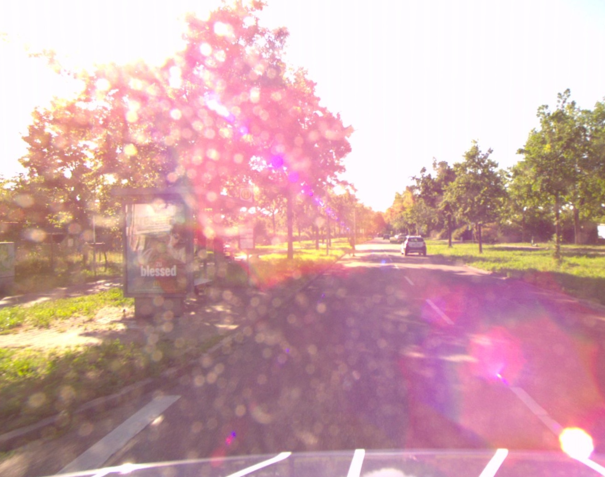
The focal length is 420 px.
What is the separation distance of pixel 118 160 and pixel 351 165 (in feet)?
93.7

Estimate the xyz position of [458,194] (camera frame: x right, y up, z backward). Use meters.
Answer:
(11.01, 3.03, -27.98)

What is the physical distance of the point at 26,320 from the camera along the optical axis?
8.82 m

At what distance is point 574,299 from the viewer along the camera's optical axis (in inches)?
376

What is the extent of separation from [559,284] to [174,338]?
425 inches

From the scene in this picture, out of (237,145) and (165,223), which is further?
(237,145)

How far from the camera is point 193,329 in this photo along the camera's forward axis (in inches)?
318

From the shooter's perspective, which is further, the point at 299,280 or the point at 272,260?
the point at 272,260

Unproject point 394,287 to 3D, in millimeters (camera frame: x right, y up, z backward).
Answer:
(3078, -1576, -13324)

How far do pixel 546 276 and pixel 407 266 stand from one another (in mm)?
8577

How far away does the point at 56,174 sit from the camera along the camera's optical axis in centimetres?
2705

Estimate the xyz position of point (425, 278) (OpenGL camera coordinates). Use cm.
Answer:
(482, -152, -1564)

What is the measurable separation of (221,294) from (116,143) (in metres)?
4.98

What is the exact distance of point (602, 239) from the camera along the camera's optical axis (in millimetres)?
39349

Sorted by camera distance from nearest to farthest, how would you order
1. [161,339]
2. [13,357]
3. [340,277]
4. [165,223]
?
[13,357]
[161,339]
[165,223]
[340,277]

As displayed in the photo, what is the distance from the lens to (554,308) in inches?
353

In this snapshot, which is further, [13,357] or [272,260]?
[272,260]

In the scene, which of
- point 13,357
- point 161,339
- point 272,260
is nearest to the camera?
point 13,357

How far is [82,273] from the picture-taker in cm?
1826

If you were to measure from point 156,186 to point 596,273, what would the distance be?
15430 mm

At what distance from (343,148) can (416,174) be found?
651 inches

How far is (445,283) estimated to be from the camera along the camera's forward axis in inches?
547

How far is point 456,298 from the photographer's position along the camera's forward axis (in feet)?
34.5
